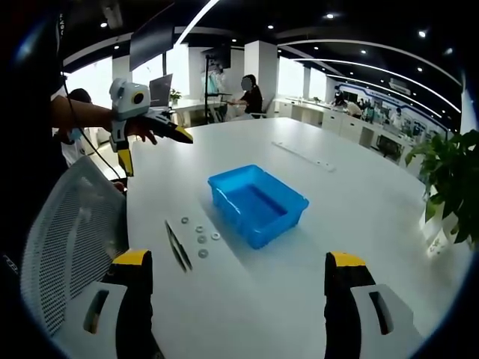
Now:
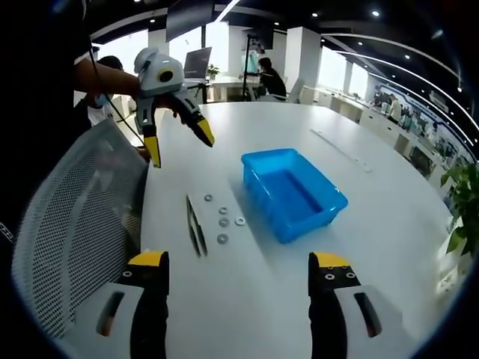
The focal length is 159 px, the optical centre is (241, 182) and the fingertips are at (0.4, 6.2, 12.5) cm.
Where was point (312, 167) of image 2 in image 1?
[273, 178]
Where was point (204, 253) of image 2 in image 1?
[189, 267]
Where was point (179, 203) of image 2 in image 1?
[159, 228]
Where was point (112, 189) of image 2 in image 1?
[97, 225]
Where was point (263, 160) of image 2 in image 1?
[228, 179]
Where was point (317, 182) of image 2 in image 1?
[279, 190]
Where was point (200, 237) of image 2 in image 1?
[183, 254]
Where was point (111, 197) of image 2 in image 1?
[98, 231]
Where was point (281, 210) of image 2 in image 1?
[249, 220]
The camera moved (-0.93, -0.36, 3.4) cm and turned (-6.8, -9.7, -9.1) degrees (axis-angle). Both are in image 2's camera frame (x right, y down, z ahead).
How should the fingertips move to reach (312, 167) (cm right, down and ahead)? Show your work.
Same point in image 1: (273, 178)
Lens distortion: small
Corrected for the turn = (273, 178) rotated by (6.8, 9.7, 9.1) degrees = (304, 166)
Shift in x = 304 - 312 = -8 px, too small to triangulate
Depth ≈ 27.0 cm
Right of the camera ≈ 13.1 cm
Down from the camera ≈ -2.7 cm
From the fingertips = (right, down, depth) - fingertips = (13.1, -2.7, 27.0) - (0.4, 6.2, 12.5) = (12.7, -8.9, 14.5) cm
Between the fingers? no
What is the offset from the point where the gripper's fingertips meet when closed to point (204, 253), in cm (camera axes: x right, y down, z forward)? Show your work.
Same point in image 1: (189, 267)
Lens distortion: too large to triangulate
Depth ≈ 19.3 cm
Right of the camera ≈ -4.9 cm
Down from the camera ≈ 9.4 cm
From the fingertips = (right, down, depth) - fingertips = (-4.9, 9.4, 19.3) - (0.4, 6.2, 12.5) = (-5.3, 3.2, 6.8) cm
Between the fingers? no
